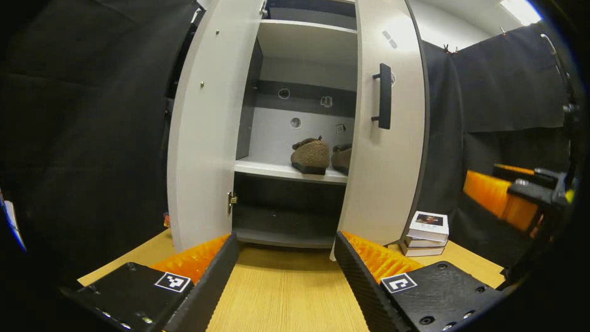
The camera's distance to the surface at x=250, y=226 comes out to 52 cm.
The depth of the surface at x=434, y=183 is 104 cm.
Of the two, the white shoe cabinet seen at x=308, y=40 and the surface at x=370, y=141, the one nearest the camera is the surface at x=370, y=141.
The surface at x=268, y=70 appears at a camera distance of 67 cm.
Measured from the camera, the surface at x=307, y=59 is 65 cm away.
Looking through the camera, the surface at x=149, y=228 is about 74 cm away.
